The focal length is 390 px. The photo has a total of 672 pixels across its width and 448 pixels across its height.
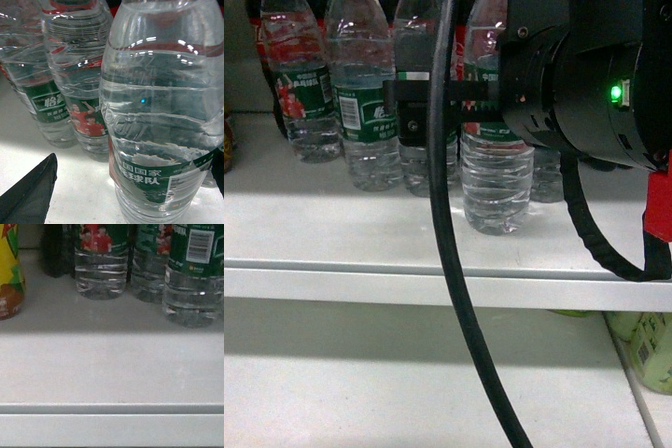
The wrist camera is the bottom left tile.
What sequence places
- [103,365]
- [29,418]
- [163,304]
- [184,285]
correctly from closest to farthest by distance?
[29,418], [103,365], [184,285], [163,304]

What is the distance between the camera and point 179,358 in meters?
0.380

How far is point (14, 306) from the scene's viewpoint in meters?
0.420

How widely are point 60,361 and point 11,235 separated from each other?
0.453ft

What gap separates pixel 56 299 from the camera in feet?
1.568

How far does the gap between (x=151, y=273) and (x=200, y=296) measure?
0.242ft

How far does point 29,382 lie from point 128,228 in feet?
0.730

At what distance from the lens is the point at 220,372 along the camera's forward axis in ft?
1.192

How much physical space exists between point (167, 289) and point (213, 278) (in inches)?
2.00

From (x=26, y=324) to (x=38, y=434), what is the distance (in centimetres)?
14.8

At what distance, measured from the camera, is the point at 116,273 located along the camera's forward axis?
0.467 m

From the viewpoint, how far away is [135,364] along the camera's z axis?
1.205 feet

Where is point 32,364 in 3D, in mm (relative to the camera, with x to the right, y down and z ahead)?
(-74, 26, 356)

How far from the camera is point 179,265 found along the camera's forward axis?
0.403 metres

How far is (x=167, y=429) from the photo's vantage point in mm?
320

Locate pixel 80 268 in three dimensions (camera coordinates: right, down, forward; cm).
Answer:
(-3.8, -8.1, 46.9)

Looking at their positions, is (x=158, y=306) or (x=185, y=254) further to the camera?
(x=158, y=306)

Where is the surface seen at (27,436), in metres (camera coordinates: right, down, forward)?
(-0.068, 0.082, 0.308)

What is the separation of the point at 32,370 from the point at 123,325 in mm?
127

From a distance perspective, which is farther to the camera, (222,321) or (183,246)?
(222,321)

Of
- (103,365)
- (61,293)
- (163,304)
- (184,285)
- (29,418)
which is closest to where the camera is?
(29,418)

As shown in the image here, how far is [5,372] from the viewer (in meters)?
0.343

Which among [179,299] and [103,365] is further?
[179,299]
